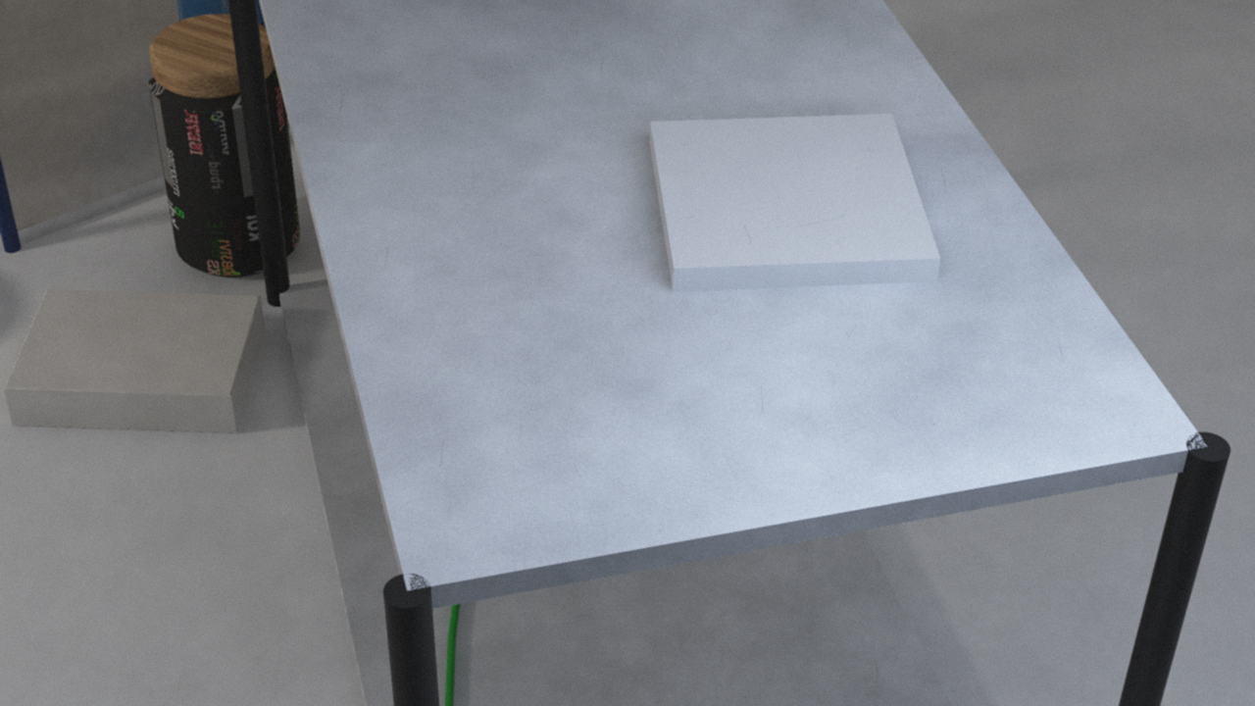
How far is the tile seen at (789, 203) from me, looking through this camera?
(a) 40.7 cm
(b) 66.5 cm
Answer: (b)
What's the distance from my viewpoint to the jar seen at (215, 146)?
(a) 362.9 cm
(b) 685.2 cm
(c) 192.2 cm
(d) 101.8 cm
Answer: (d)
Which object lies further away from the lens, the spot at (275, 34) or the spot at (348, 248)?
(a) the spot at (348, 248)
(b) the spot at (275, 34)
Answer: (b)
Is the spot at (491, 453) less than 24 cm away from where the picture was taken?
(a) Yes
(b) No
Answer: (b)
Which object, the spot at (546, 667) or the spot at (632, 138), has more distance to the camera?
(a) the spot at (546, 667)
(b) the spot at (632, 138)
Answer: (a)
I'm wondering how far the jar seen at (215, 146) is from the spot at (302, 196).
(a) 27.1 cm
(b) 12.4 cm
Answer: (b)
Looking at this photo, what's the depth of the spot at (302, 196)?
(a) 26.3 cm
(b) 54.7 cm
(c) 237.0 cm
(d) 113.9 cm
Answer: (d)
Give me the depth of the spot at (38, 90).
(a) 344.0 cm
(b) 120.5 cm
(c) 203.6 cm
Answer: (b)
